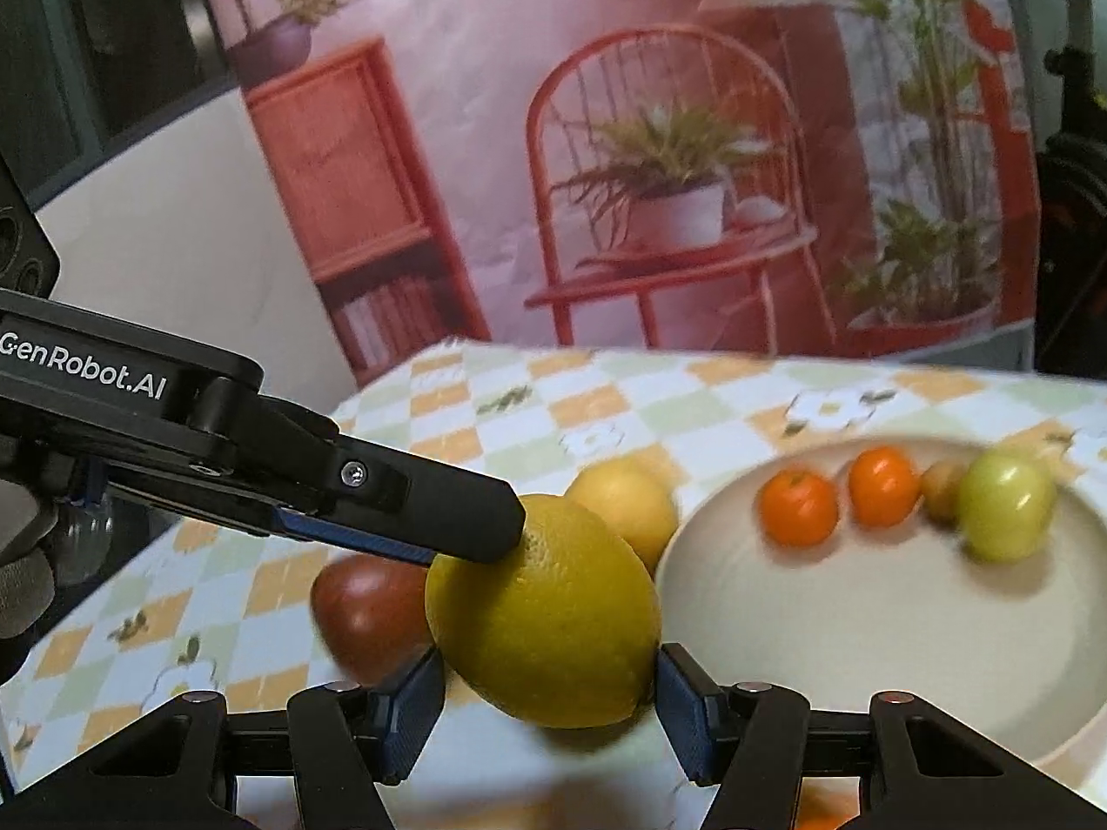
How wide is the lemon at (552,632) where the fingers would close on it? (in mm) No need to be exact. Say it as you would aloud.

forty-six millimetres

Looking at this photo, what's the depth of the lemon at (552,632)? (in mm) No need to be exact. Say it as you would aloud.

one hundred twenty-nine millimetres

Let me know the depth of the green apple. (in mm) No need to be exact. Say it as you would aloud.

two hundred six millimetres

